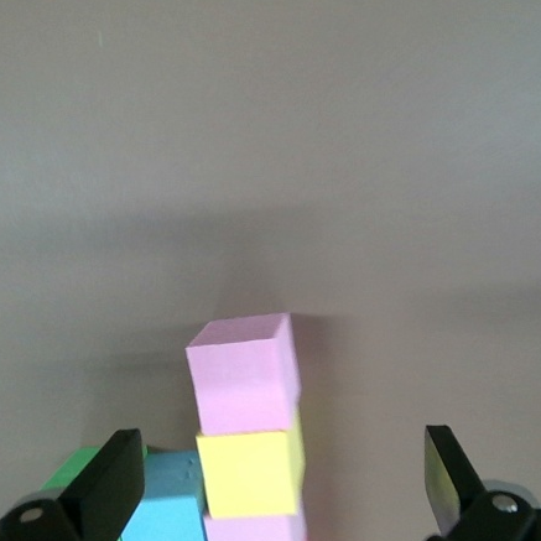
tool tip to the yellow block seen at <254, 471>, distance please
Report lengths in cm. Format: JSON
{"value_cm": 17.9}
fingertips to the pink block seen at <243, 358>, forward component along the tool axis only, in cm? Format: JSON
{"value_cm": 14.5}
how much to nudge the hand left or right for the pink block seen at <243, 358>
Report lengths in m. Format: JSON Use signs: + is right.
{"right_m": -0.035}
